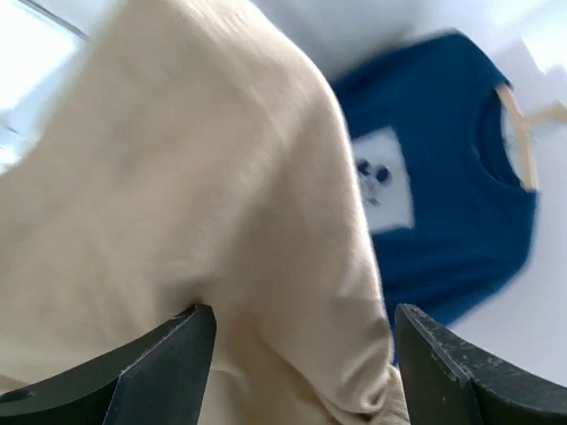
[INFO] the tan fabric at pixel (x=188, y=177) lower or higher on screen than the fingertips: higher
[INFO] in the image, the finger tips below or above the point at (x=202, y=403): above
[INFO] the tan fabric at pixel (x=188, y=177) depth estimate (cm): 13.0
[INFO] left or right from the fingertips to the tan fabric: left
